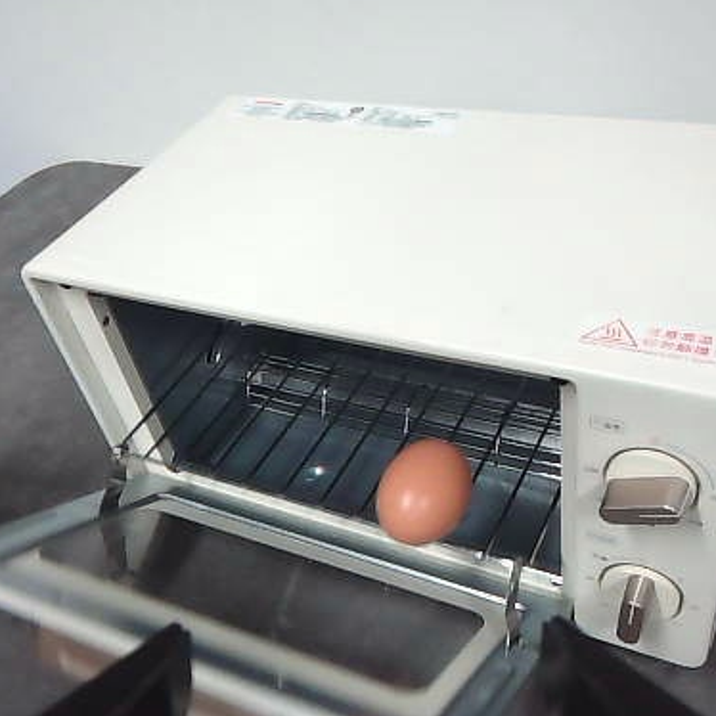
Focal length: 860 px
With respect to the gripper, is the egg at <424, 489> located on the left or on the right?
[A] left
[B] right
B
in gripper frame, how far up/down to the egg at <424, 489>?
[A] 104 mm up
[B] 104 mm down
B
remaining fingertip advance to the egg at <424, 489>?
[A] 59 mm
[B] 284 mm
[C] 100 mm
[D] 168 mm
B
